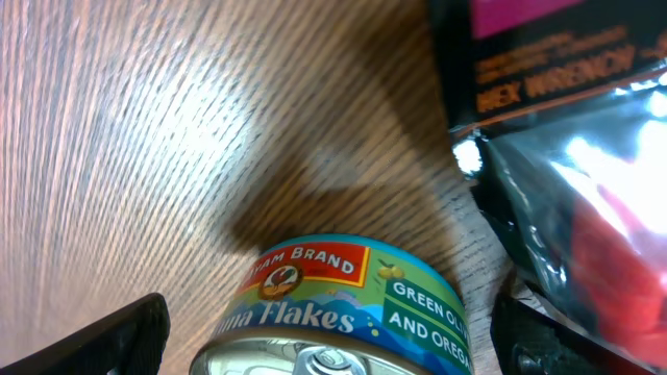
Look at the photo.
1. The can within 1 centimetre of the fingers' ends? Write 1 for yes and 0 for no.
0
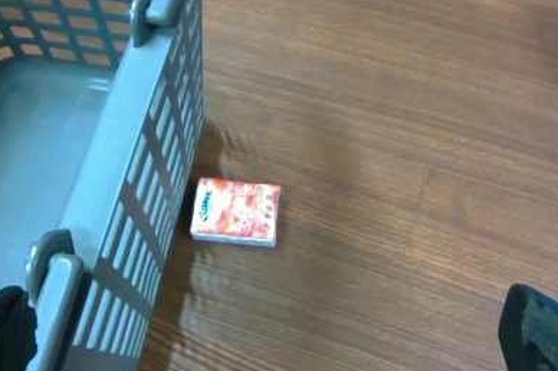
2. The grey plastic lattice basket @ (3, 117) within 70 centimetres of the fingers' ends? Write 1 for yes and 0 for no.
1
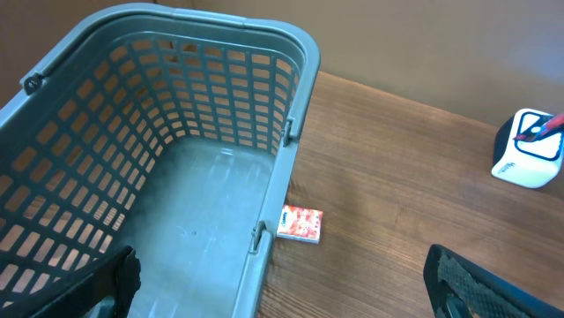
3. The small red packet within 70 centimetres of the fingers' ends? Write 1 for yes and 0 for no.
1
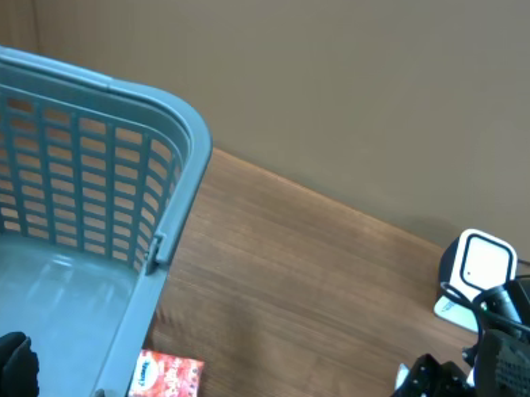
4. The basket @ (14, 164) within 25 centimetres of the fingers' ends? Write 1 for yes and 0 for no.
0
